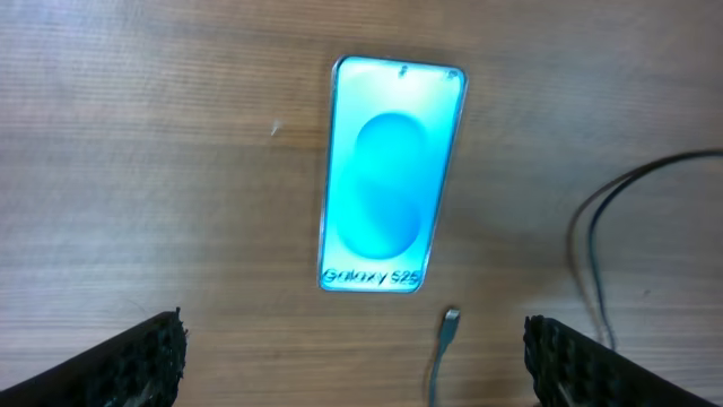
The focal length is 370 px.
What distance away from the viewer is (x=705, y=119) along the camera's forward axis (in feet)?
0.770

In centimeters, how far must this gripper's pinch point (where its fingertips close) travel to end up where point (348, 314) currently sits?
17.8

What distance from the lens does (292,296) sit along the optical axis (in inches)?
9.96

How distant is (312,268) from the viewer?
24.5cm

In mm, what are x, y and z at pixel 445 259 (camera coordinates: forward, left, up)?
(256, -58, -38)

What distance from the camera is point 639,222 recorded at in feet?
0.867

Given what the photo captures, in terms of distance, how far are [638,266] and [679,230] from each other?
1.51 inches

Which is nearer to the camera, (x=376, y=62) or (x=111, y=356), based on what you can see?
(x=111, y=356)

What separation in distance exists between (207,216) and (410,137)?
12.9cm

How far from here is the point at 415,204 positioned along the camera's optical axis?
0.223 m

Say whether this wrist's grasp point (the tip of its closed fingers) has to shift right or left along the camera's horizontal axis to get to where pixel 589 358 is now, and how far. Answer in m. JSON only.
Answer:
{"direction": "right", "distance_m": 0.046}

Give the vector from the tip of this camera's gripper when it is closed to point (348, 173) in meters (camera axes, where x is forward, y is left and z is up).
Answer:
(0.116, 0.007, 0.051)

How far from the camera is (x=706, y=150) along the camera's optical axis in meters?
0.245

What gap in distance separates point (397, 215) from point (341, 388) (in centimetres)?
16.7

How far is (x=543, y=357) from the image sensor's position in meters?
0.091

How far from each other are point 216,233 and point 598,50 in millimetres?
249

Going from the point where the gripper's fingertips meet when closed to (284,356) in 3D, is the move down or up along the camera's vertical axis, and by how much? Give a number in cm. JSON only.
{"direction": "down", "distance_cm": 8.1}

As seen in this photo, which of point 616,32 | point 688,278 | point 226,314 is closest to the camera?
point 616,32

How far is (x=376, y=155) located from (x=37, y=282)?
22.2cm

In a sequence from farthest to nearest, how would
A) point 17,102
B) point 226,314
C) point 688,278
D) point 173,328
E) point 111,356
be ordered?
point 688,278 → point 226,314 → point 17,102 → point 173,328 → point 111,356

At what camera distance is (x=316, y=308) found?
0.854 ft

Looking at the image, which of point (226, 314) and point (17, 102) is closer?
point (17, 102)

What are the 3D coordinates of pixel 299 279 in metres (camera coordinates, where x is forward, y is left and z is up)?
(0.248, 0.042, -0.051)

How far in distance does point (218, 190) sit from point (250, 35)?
8.7cm

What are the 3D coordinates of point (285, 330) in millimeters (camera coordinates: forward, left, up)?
(265, 56, -91)

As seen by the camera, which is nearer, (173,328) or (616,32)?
(173,328)

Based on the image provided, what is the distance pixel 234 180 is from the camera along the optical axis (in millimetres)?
212
